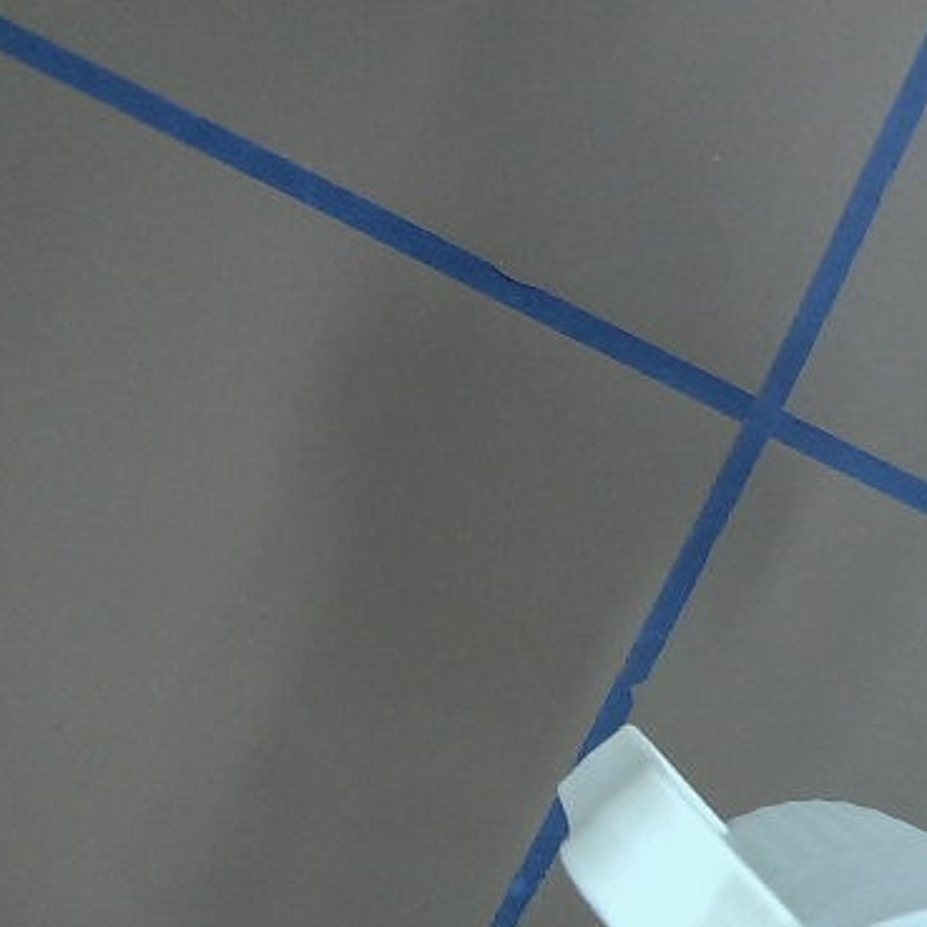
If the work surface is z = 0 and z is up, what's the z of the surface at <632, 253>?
0 mm.
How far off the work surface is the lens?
397 mm.
